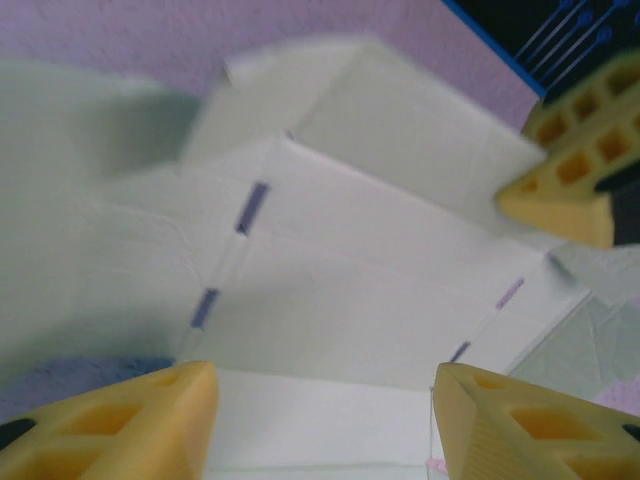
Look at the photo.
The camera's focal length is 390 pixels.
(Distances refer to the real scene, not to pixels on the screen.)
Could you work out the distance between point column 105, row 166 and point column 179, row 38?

26.8 centimeters

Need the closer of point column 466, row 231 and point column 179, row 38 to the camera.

Point column 466, row 231

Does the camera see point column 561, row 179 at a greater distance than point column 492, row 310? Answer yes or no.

No

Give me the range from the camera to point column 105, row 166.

10.0 centimeters

